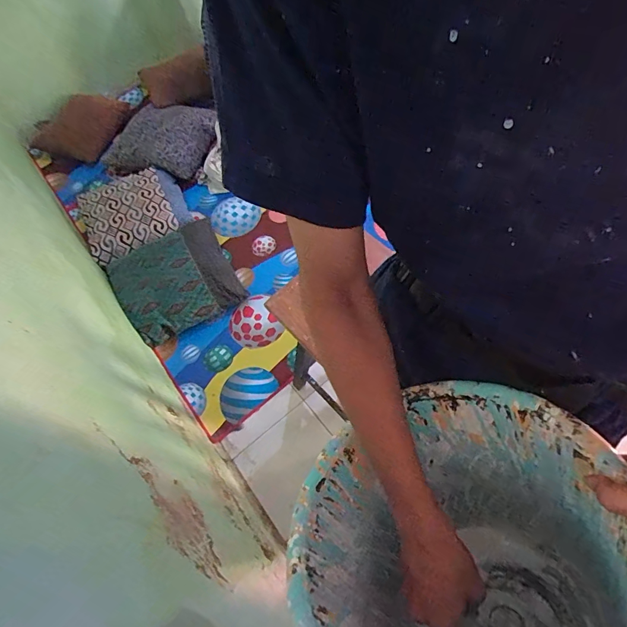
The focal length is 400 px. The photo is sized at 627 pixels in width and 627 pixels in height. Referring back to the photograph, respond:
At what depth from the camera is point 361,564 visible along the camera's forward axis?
1.440ft

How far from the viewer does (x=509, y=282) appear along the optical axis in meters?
0.300

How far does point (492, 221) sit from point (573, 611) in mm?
515

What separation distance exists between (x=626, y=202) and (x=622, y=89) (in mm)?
53

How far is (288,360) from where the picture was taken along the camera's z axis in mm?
1400

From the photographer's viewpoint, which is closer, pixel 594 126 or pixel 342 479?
pixel 594 126

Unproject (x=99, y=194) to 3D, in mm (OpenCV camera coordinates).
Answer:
(-916, -509, 1729)

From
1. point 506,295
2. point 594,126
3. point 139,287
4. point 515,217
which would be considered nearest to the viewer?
point 594,126

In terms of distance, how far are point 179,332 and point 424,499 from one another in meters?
1.218

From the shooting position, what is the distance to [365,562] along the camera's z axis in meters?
0.446

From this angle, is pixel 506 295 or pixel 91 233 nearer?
pixel 506 295

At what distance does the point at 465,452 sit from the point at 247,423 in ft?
3.183

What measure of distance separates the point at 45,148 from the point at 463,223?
240.2cm

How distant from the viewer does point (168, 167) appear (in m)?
1.732

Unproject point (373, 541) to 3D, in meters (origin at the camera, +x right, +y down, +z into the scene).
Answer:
(0.069, 0.263, 0.466)

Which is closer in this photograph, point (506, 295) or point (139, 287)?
point (506, 295)

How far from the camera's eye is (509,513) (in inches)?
20.57

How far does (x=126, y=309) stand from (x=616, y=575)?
1431 mm

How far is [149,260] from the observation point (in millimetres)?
1554

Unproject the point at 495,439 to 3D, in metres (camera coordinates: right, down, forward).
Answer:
(0.194, 0.135, 0.431)

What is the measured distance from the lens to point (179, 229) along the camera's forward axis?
1647 mm

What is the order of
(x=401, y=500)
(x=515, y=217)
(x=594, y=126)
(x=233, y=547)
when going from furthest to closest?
(x=233, y=547) → (x=401, y=500) → (x=515, y=217) → (x=594, y=126)

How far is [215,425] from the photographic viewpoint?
132.7cm
